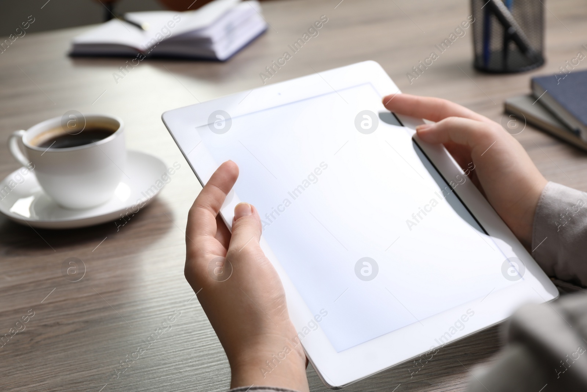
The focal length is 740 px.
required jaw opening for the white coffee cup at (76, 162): 91mm
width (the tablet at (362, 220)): 184mm
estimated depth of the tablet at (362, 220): 483mm
